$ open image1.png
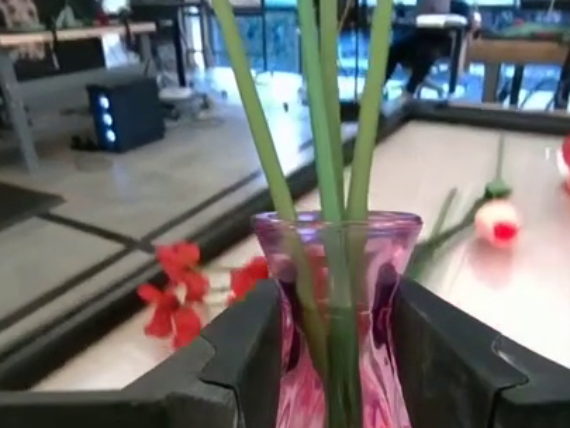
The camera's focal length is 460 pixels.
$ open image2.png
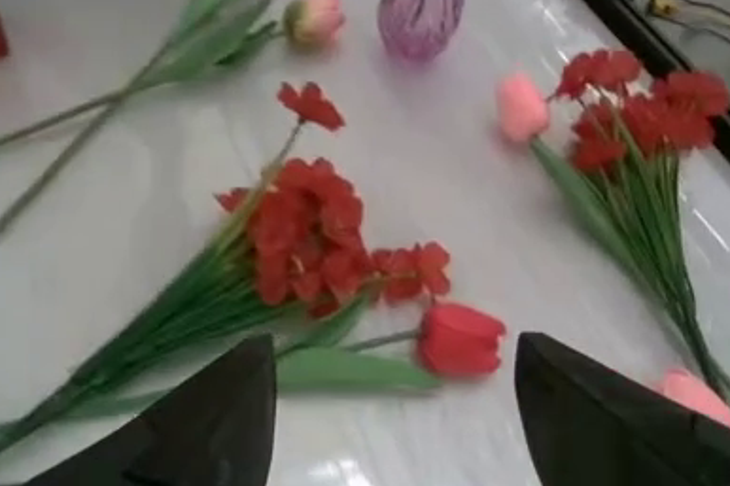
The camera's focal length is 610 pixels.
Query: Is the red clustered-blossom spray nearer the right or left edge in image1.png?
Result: Left
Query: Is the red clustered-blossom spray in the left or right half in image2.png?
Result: Right
